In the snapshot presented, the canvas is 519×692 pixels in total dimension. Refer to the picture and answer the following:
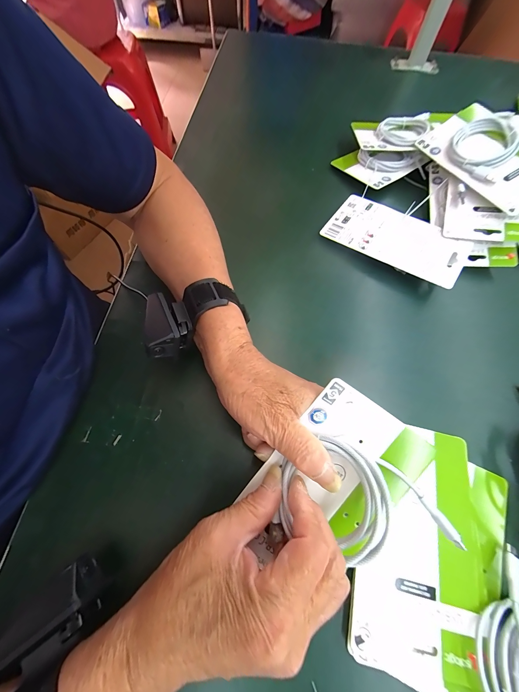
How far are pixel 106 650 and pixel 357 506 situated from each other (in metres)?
0.18

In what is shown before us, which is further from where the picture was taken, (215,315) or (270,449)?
(215,315)

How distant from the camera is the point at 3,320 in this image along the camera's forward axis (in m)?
0.17

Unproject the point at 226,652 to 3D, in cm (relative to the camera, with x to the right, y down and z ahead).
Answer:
(-1.6, 15.5, 13.4)

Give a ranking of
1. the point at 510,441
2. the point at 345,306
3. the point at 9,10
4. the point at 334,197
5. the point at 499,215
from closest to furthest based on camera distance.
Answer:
the point at 9,10
the point at 510,441
the point at 499,215
the point at 334,197
the point at 345,306

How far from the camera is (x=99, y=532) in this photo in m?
0.24

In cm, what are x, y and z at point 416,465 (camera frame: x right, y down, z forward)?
(11.6, 8.8, 19.7)

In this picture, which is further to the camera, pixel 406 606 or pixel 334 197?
pixel 334 197

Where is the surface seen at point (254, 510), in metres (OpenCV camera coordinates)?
(-0.003, 0.114, 0.184)

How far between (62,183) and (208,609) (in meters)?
0.32

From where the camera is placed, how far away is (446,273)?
32.0cm

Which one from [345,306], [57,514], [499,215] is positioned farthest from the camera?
[345,306]

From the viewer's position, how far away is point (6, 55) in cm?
15.5

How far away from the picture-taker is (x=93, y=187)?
229mm

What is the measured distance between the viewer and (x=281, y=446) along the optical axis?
192 mm

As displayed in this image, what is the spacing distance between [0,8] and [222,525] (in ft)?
1.11

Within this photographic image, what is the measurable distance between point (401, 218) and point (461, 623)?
429 mm

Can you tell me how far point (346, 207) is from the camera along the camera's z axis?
1.281 ft

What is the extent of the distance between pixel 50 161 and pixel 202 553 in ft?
0.95

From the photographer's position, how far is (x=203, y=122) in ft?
2.00

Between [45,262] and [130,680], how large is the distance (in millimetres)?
259

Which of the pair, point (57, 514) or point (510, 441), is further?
point (510, 441)

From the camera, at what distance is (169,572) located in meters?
0.16
